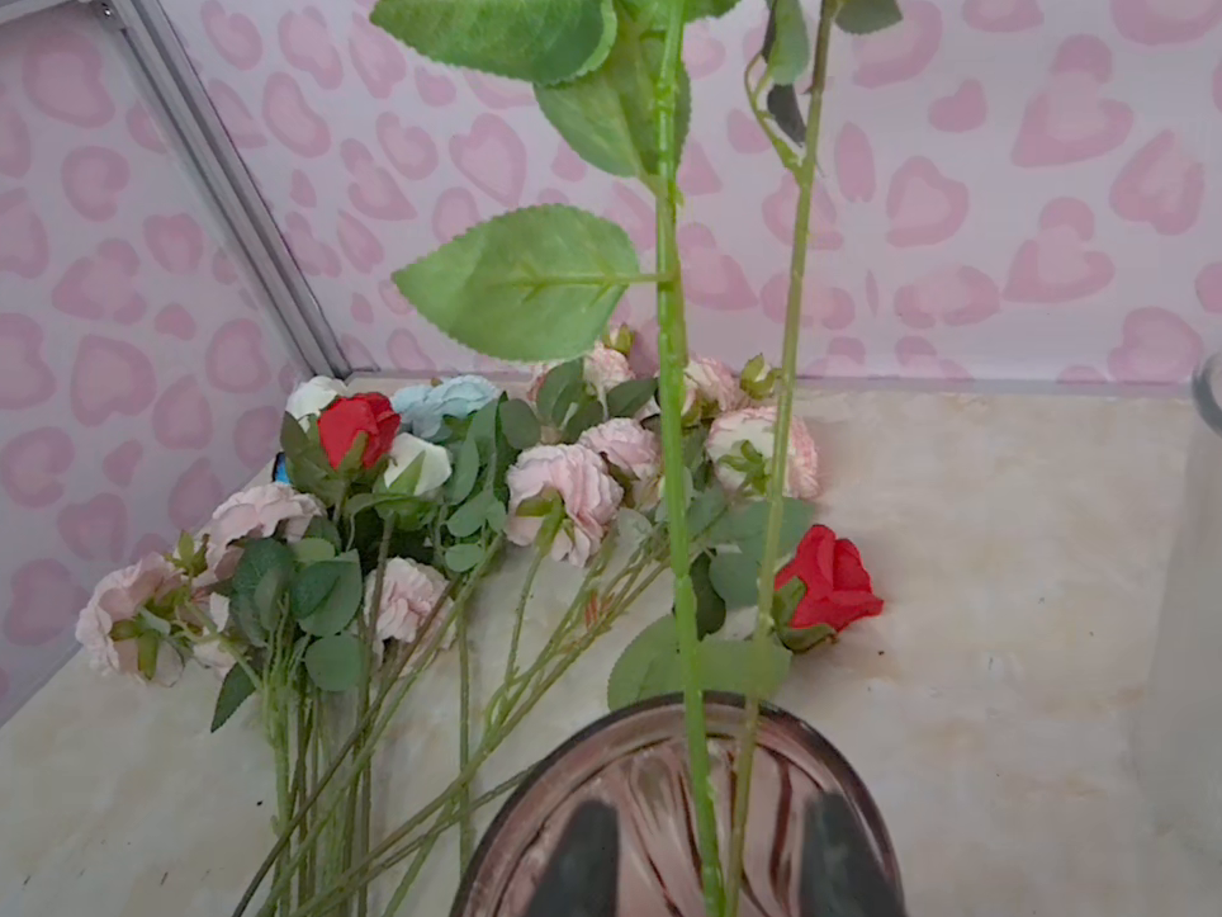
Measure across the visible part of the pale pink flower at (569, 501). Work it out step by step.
Real size ≈ 7.3 cm
Edge pixels: (507, 478), (613, 518)
Size in the image = √((613 - 507)² + (518 - 478)²) = 113 px
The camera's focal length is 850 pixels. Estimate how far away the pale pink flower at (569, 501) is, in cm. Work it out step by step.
Depth = focal length × real size / size in the image = 850 × 7.3 / 113 = 54.9 cm
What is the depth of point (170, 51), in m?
0.745
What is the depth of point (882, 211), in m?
0.602
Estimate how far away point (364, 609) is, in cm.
53.8
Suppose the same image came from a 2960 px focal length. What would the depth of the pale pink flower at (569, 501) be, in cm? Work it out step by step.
Depth = focal length × real size / size in the image = 2960 × 7.3 / 113 = 191.2 cm
